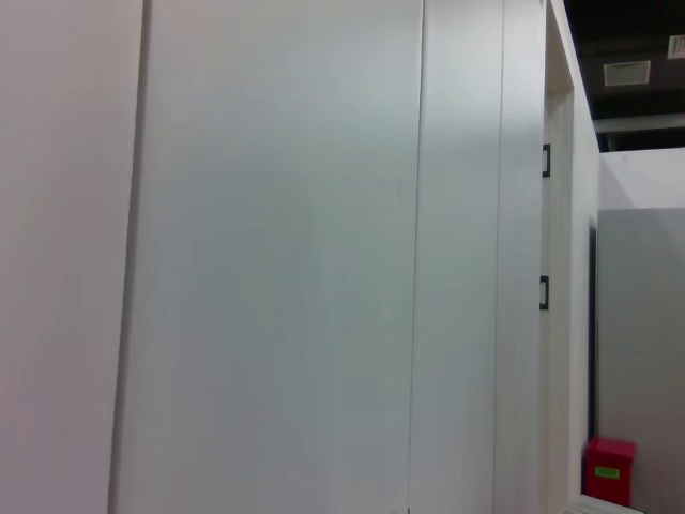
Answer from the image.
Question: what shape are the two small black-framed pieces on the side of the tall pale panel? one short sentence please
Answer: they're small upright rectangles.

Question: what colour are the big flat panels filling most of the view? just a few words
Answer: white or pale grey

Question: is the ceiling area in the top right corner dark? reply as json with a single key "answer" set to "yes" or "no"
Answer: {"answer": "yes"}

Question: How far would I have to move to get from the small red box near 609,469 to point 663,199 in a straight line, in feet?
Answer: 3.6 feet.

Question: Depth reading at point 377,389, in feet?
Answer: 1.7 feet.

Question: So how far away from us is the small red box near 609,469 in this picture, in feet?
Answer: 7.3 feet.

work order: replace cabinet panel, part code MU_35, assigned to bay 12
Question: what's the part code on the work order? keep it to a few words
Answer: MU_35

